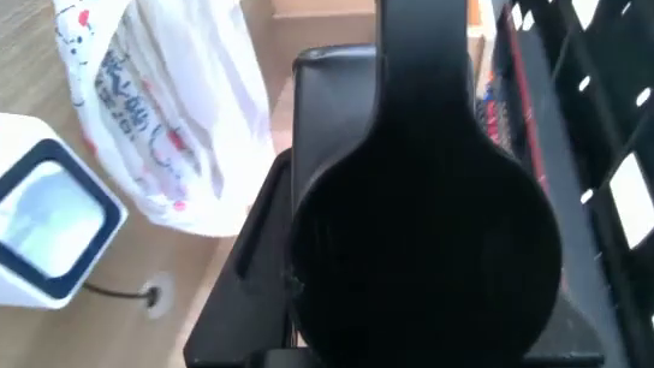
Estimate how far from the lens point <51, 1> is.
13.1 inches

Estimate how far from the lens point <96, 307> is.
16.4 inches

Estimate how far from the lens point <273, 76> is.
32.8 inches

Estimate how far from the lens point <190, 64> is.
19.0 inches

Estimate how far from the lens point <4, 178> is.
9.7 inches

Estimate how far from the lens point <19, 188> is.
10.2 inches

